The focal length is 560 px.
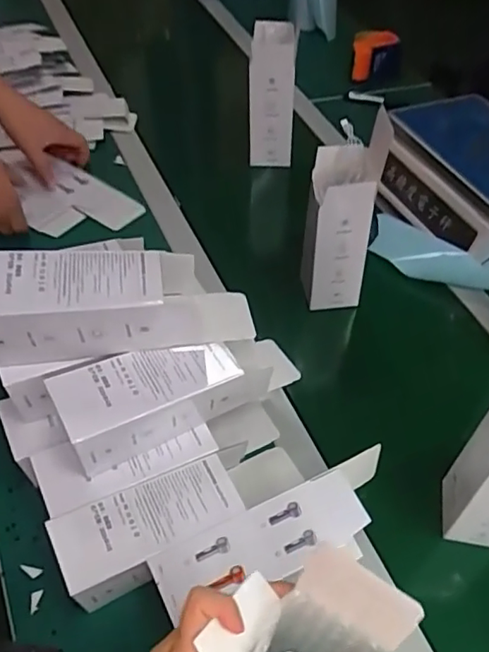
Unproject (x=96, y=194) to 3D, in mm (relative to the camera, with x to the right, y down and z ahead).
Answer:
(-217, -190, 909)

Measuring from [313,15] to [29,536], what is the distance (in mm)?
1183

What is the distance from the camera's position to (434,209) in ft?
2.72

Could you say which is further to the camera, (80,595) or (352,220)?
(352,220)

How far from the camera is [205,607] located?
31.9 cm

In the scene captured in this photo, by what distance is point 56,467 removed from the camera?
54.2 centimetres

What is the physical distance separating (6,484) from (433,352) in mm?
641

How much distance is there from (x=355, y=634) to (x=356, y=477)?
247 millimetres

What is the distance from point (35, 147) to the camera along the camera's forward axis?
3.081 ft

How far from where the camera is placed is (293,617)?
1.139ft

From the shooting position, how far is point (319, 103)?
1161 millimetres

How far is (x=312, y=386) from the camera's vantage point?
967 millimetres

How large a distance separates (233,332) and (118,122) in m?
0.64

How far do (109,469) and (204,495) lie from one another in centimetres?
9.6

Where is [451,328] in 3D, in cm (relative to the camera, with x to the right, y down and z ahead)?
(32.9, 0.5, 86.5)

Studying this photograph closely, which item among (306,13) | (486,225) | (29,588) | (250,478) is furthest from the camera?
(306,13)

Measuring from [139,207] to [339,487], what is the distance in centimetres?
57.6

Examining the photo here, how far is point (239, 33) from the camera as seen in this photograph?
5.000 ft

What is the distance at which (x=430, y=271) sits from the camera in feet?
2.68

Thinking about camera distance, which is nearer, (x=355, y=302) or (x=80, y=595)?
(x=80, y=595)

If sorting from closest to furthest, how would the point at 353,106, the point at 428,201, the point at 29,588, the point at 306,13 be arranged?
the point at 29,588 < the point at 428,201 < the point at 353,106 < the point at 306,13

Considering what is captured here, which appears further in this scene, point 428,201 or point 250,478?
point 428,201

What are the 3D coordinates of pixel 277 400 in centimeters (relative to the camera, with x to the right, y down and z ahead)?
(4.4, 9.9, 72.8)
